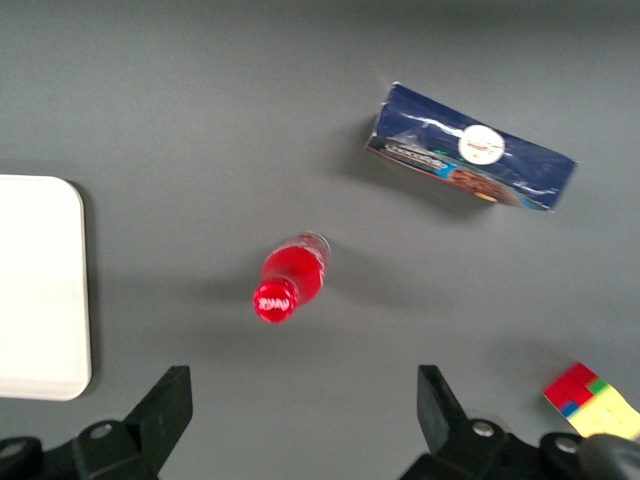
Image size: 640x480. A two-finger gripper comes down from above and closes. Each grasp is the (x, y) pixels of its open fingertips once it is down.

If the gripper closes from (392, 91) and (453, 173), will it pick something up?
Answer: No

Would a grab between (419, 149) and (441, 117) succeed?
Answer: No

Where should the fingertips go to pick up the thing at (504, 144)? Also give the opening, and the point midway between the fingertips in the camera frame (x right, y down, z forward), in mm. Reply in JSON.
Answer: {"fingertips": [[450, 194], [492, 105]], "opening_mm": 78, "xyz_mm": [121, -74, 316]}

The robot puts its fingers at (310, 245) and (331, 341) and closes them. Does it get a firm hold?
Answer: No

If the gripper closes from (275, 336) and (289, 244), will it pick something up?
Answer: Yes

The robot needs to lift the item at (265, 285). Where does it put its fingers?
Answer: [[245, 269], [320, 293]]

